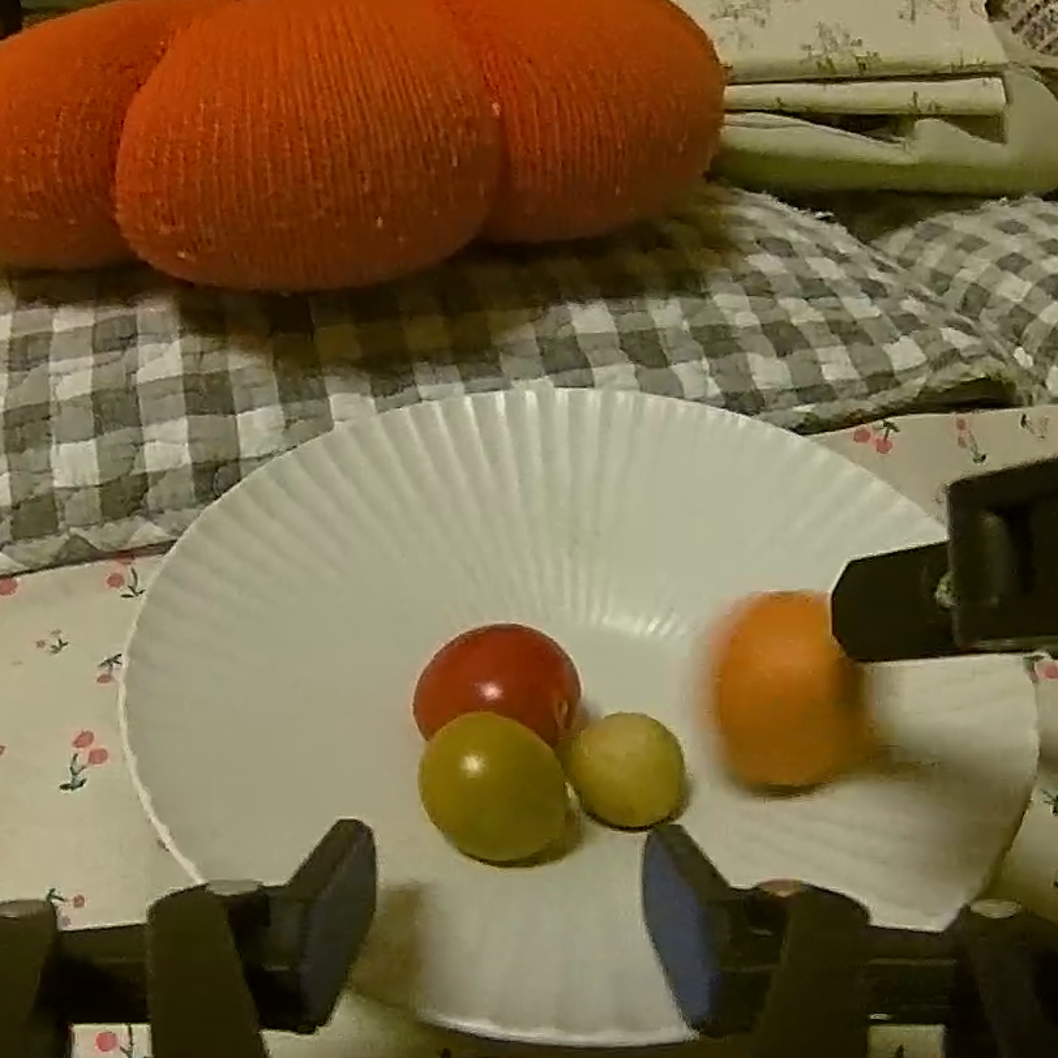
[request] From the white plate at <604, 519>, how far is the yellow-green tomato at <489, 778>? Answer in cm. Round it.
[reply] roughly 11 cm
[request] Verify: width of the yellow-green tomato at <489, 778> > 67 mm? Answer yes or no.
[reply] No.
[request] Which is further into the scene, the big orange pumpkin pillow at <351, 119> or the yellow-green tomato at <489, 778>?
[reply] The farther one is the big orange pumpkin pillow.
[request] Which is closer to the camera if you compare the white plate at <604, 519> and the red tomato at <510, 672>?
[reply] The red tomato is closest.
